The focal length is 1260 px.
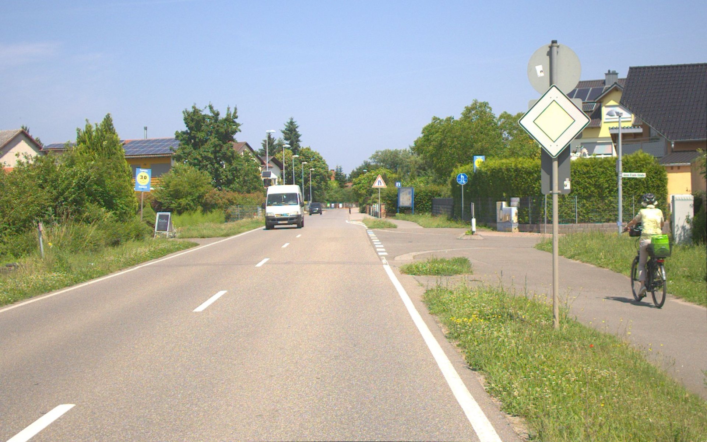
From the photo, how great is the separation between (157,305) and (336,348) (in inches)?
248

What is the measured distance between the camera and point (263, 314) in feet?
56.5

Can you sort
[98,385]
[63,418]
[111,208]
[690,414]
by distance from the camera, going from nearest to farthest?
[63,418] < [690,414] < [98,385] < [111,208]

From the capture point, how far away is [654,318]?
18.3 metres

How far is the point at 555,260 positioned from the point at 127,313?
16.1 meters

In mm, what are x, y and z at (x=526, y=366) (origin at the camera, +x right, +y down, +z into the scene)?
(1485, 1261, 10705)

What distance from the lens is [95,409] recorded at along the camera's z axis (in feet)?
30.4

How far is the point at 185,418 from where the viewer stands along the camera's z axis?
8.84 metres

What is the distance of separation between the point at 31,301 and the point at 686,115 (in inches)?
1877

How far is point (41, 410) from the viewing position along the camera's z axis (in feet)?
30.9

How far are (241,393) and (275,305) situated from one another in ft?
27.6

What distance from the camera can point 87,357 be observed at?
12552 mm

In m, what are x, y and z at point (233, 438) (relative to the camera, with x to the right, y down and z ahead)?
(-0.76, 1.42, 8.15)

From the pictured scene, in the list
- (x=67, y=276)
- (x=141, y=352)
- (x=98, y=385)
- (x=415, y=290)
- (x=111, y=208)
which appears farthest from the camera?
(x=111, y=208)

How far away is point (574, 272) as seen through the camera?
27.1 m

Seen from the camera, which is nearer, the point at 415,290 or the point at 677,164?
the point at 415,290

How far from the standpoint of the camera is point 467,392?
10.2 m

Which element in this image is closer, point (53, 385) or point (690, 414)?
point (690, 414)

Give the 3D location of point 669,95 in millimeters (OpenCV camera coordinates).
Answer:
(16185, -6096, 64116)

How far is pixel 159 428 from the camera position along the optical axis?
839 cm

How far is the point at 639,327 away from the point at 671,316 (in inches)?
68.5

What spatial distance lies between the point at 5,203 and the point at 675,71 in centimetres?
4387

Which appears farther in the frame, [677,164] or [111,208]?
[677,164]
